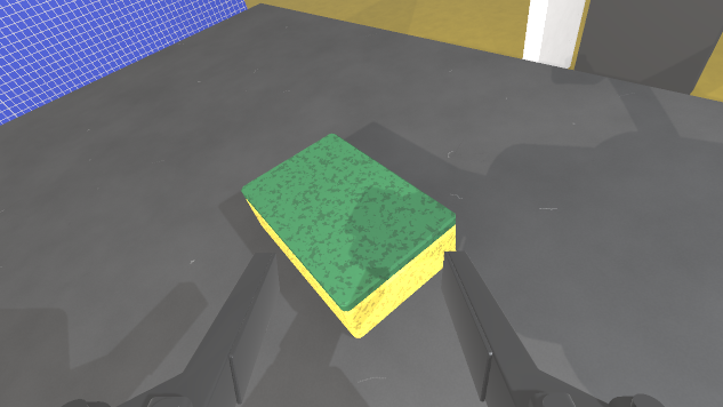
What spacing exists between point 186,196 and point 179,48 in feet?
1.01

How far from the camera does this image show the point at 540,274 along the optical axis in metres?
0.17

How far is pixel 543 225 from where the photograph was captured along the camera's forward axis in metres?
0.19

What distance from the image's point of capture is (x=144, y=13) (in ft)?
1.70

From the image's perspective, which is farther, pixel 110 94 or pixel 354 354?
pixel 110 94

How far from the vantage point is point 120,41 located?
51.2 cm

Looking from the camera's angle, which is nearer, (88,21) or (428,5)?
(88,21)

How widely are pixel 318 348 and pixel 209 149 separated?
0.20 metres

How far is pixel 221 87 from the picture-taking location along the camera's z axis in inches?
14.60

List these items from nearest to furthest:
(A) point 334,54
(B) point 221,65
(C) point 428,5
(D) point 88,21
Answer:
(A) point 334,54
(B) point 221,65
(D) point 88,21
(C) point 428,5

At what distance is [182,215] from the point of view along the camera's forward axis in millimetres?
246

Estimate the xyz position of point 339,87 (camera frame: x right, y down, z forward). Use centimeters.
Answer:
(-1.9, -10.2, 32.6)

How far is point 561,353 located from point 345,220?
0.10 metres

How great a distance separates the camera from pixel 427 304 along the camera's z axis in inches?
6.68

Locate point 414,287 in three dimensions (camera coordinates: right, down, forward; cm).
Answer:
(2.4, 3.9, 17.0)

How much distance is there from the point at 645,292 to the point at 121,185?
334 millimetres

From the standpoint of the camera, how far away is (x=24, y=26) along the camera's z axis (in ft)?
1.45
